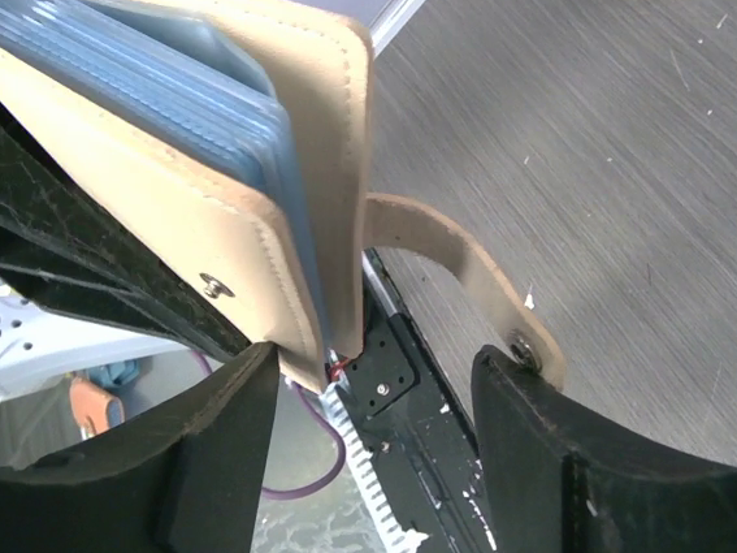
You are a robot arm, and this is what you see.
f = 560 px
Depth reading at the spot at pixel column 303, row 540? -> 0.566 metres.
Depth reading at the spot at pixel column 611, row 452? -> 0.074 metres.
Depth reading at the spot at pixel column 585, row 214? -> 0.437 metres.
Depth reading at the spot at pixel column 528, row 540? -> 0.088 metres.
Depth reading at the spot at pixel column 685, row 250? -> 0.388 metres.
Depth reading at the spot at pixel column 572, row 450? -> 0.074 metres.
